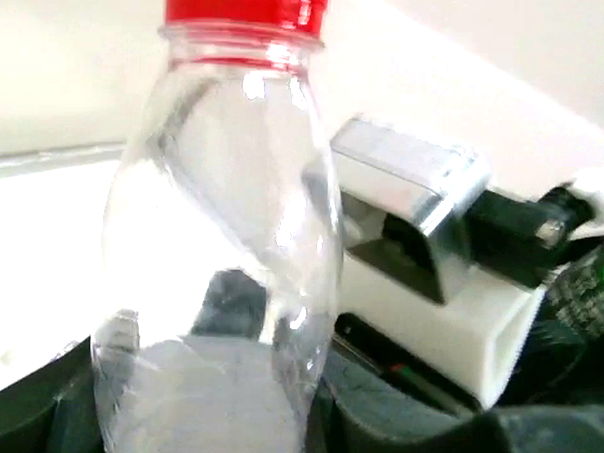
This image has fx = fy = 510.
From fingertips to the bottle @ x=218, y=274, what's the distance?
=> About 2.8 in.
